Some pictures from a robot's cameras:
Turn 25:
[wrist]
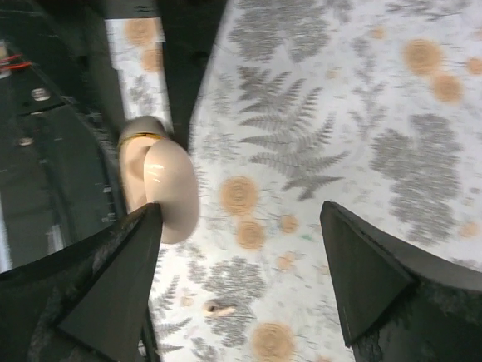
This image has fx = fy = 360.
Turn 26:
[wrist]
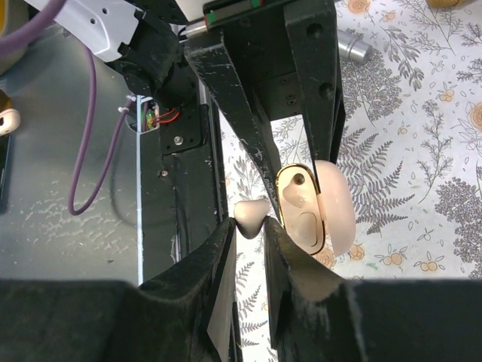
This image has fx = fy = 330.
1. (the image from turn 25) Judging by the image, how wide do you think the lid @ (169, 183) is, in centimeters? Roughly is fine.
Roughly 2 cm
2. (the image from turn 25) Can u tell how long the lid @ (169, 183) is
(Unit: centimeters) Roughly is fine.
Roughly 4 cm
